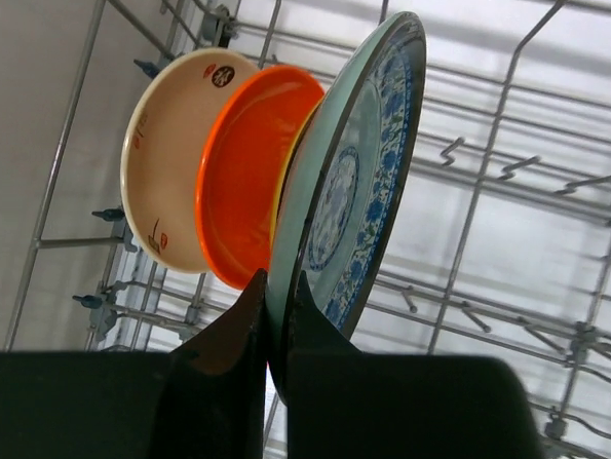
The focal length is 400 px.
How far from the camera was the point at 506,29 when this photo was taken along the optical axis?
1.130 ft

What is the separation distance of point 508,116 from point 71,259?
1.175ft

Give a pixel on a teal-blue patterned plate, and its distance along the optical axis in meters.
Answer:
(366, 175), 0.203 meters

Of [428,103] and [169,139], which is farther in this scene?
[428,103]

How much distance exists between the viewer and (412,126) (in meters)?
0.210

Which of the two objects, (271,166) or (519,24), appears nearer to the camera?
(271,166)

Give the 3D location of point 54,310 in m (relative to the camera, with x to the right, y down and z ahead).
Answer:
(-0.164, 0.053, 0.258)

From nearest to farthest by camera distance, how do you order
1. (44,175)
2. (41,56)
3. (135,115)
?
(135,115)
(41,56)
(44,175)

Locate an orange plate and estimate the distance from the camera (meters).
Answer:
(252,170), 0.256 meters

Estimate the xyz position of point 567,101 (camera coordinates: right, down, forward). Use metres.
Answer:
(0.222, -0.109, 0.342)

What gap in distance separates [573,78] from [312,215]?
350 mm

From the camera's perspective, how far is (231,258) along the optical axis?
249mm

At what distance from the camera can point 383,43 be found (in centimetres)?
12.4

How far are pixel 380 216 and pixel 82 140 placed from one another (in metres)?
0.201

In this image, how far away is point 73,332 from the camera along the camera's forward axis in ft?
0.925

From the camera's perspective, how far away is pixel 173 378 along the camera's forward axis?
35mm

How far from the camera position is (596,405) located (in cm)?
34.3

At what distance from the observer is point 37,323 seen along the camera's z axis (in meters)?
0.244

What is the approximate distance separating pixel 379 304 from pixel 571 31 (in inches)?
11.13
